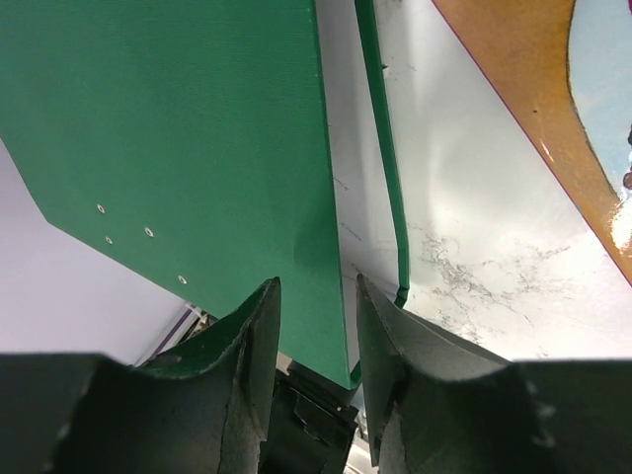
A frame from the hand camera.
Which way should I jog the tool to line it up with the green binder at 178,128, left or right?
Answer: left
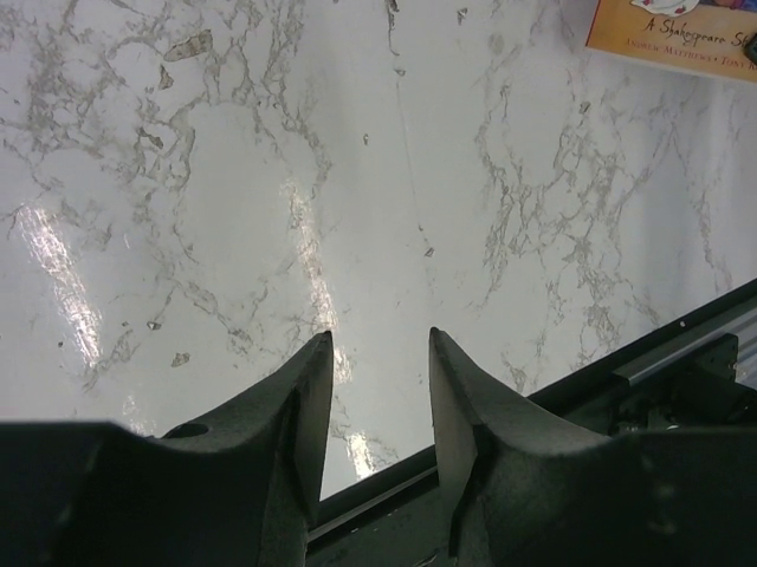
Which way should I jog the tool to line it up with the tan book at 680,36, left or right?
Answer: right
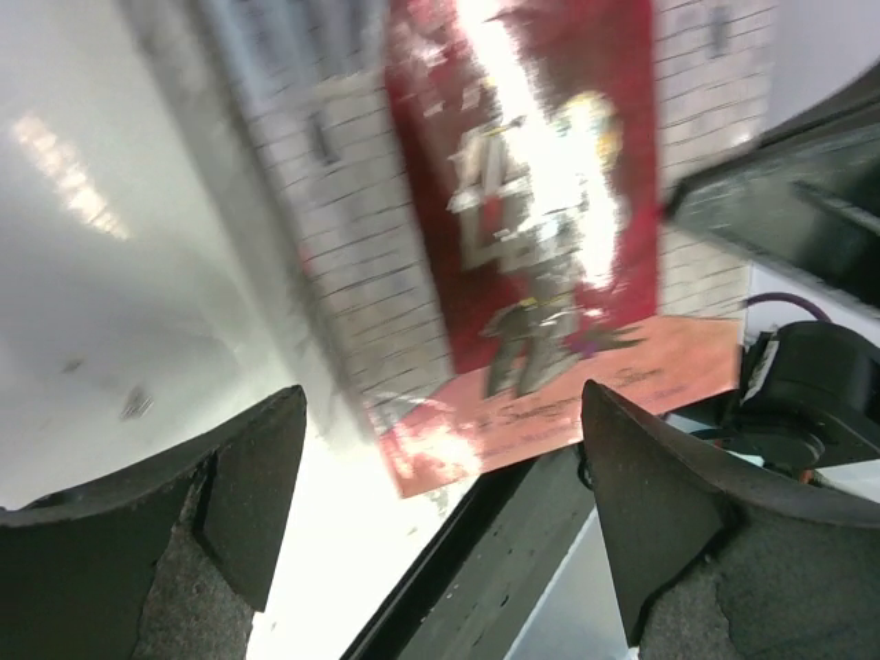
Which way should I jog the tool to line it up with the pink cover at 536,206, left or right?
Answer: right
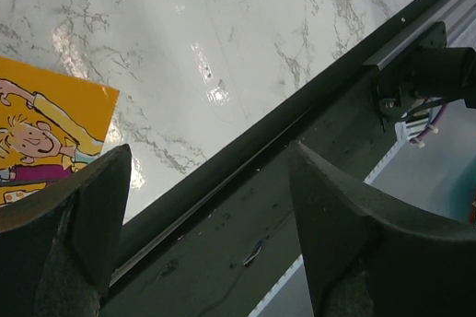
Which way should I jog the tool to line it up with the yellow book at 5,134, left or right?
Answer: left
